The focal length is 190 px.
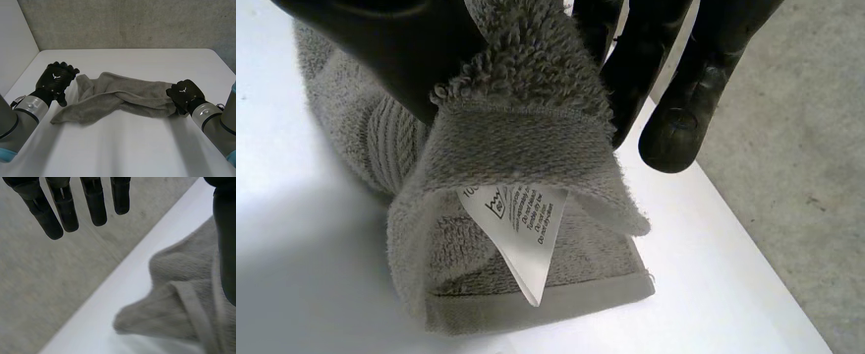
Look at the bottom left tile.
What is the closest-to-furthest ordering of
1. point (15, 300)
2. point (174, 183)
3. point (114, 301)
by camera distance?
point (114, 301) < point (15, 300) < point (174, 183)

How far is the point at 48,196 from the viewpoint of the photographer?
621mm

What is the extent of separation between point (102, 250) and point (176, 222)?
0.921 ft

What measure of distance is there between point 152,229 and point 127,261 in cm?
19.1

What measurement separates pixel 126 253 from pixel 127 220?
13.1 cm

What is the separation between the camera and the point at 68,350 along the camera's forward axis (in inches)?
18.22

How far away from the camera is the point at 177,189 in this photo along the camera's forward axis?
837 millimetres

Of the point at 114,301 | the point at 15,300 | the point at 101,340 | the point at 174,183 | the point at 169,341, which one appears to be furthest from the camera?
the point at 174,183

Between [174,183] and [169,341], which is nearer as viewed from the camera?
[169,341]

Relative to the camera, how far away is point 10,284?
1.891 feet

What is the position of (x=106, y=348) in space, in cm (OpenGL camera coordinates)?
(-2.3, -16.6, -35.9)

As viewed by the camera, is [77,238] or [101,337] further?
[77,238]

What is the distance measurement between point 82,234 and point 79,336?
1.157ft

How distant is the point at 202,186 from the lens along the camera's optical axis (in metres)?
0.77

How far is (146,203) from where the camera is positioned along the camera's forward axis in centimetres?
77.0

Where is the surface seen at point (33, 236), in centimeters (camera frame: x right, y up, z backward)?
(-27.0, 9.5, -60.5)

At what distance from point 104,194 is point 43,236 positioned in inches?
10.70

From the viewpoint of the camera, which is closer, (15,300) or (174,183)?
(15,300)

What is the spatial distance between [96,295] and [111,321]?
218 mm

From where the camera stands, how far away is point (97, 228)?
68.8cm

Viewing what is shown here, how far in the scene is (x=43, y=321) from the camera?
23.99 inches

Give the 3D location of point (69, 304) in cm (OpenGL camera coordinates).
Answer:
(-16.7, -13.6, -64.4)

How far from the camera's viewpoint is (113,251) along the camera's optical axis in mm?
711
